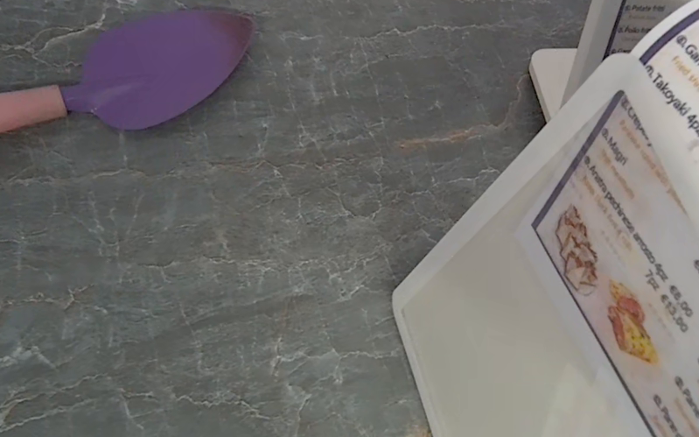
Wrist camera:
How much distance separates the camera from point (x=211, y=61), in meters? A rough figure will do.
About 0.40 m.
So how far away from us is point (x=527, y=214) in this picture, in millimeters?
The camera is 213 mm from point (x=527, y=214).
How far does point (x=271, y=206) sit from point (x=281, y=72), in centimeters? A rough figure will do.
My estimate is 9 cm.
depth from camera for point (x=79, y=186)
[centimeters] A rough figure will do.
Roughly 38 cm.
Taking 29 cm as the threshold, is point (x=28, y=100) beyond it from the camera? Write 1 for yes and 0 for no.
1
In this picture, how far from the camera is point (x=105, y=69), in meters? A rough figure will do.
Close to 0.40 m.
